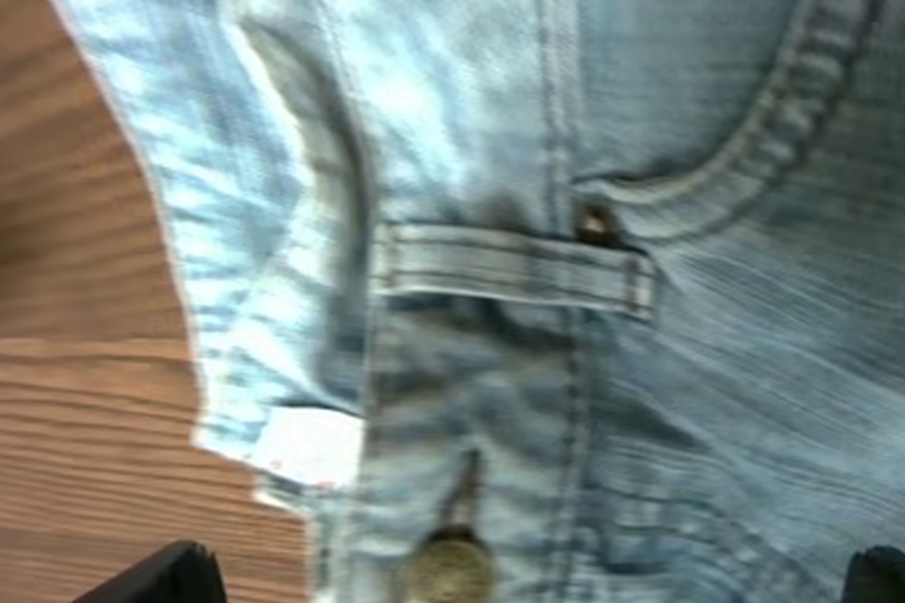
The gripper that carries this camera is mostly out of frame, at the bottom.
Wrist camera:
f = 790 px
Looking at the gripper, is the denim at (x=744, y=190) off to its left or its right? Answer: Right.
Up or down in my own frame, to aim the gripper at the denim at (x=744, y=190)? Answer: Up.
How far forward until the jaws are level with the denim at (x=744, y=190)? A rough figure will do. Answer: About 9cm.
